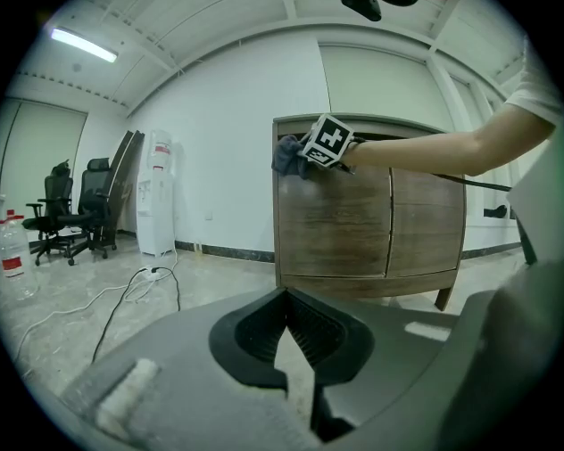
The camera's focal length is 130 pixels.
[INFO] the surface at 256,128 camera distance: 95.0 cm
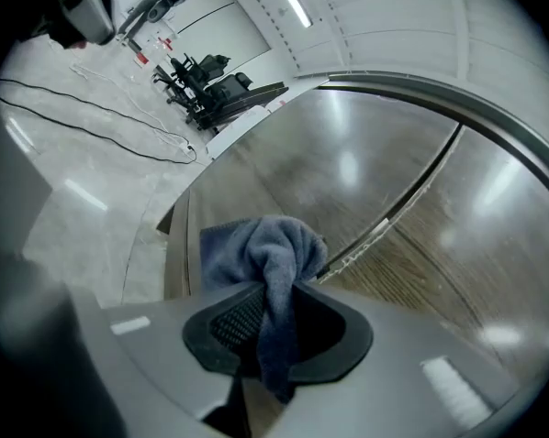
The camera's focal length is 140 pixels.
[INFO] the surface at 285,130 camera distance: 23.3 cm
